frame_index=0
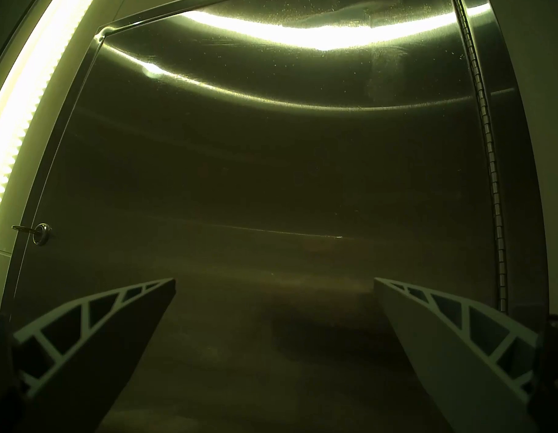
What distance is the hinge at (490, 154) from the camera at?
Approximately 16.9 centimeters
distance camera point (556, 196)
Approximately 17.1 centimeters
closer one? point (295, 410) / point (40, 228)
Point (295, 410)
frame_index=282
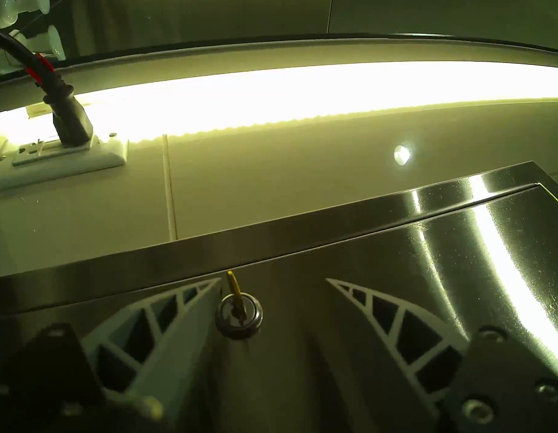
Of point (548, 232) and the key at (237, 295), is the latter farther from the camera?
No
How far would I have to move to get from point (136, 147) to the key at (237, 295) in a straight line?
Approximately 16.1 centimeters
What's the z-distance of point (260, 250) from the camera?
Approximately 16.6 centimeters
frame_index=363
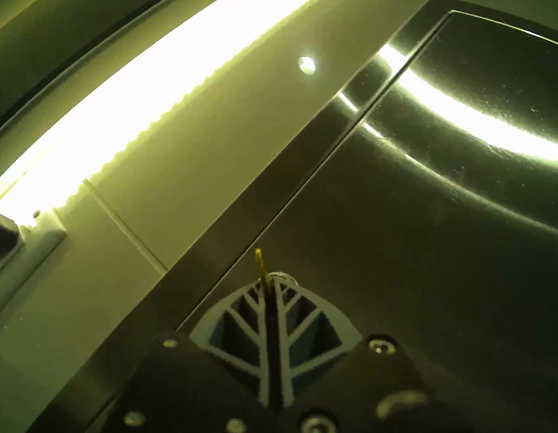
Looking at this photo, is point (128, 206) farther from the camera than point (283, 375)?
Yes
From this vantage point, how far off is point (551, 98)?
Approximately 13.8 centimeters
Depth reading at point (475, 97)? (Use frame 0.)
Approximately 18.1 centimeters
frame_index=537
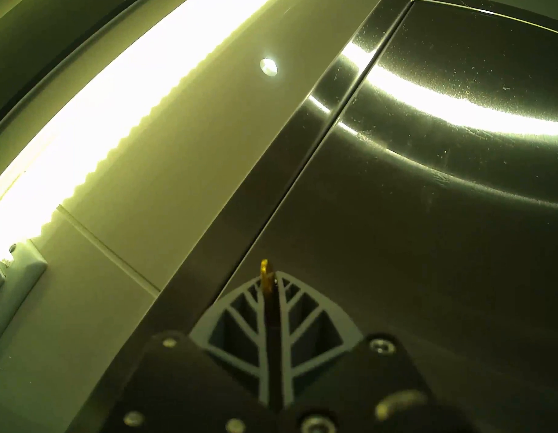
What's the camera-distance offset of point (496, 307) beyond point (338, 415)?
Approximately 4.1 centimeters
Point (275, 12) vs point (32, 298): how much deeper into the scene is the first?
Approximately 9.6 centimeters
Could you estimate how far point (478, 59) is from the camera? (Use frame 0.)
Approximately 18.7 centimeters
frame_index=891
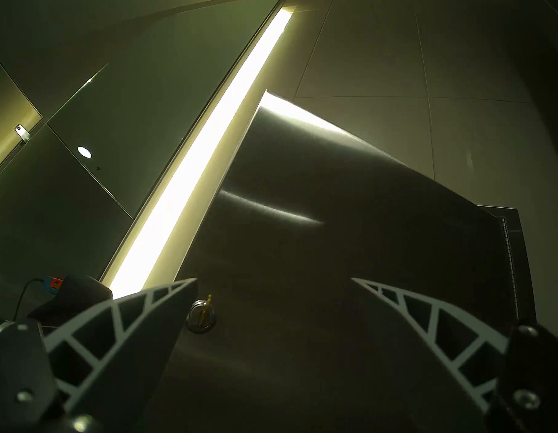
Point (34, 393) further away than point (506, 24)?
No
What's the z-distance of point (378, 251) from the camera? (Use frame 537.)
Approximately 12.1 centimeters
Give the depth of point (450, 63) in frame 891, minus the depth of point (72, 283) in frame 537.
49.8 centimeters
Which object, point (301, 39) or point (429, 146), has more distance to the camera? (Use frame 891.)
Point (301, 39)
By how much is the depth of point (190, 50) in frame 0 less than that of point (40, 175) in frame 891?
55.8 centimeters
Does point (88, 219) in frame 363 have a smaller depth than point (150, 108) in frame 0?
Yes
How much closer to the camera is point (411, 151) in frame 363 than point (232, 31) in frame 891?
74.8 centimeters
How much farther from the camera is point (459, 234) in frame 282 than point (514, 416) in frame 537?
10.7 centimeters
